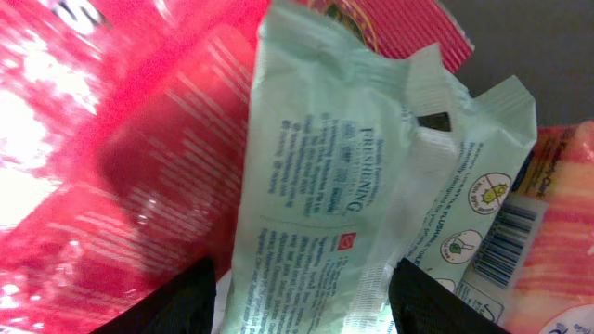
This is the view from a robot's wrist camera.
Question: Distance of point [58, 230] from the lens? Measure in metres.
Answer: 0.07 metres

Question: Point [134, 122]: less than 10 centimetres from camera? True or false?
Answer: True

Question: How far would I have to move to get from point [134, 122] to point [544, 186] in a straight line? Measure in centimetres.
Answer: 12 centimetres

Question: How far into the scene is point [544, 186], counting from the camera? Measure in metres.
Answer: 0.09 metres

